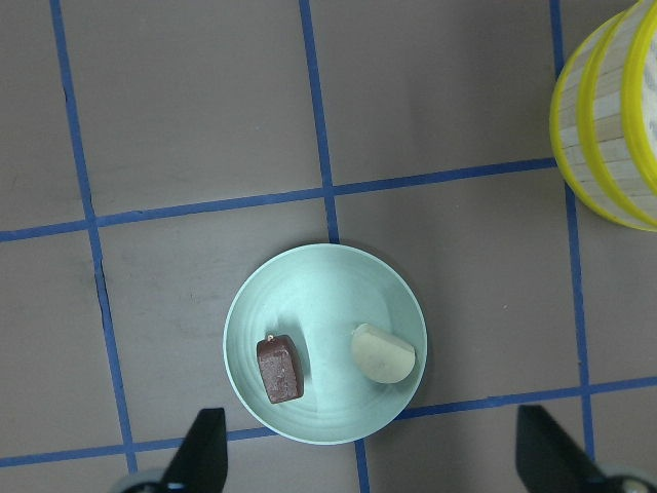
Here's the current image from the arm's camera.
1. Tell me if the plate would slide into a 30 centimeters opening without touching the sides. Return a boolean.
true
